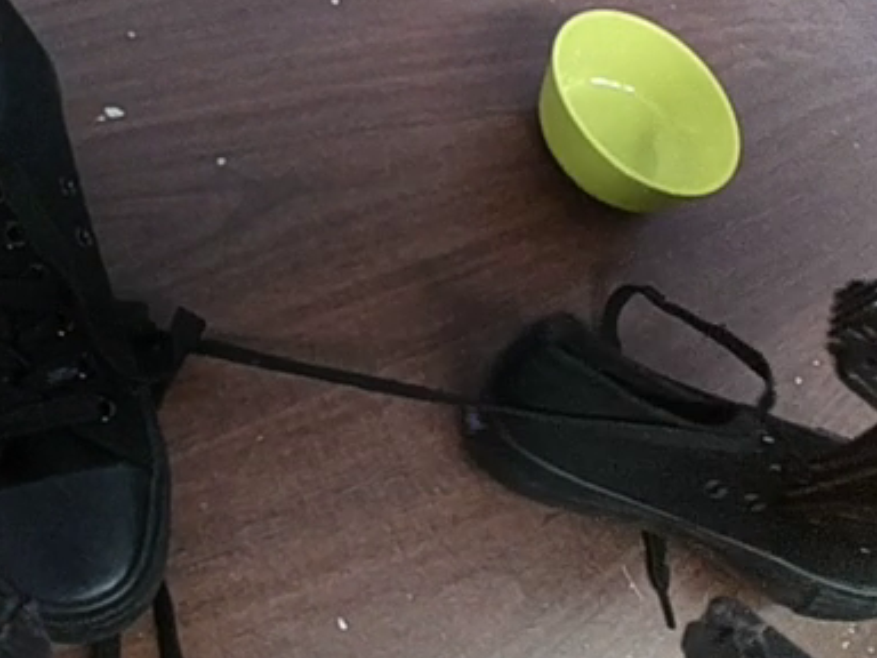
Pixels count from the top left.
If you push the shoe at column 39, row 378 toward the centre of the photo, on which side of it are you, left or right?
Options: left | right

left

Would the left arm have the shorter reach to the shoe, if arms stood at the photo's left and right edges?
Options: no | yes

yes

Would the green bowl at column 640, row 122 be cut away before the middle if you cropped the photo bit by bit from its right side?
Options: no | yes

yes

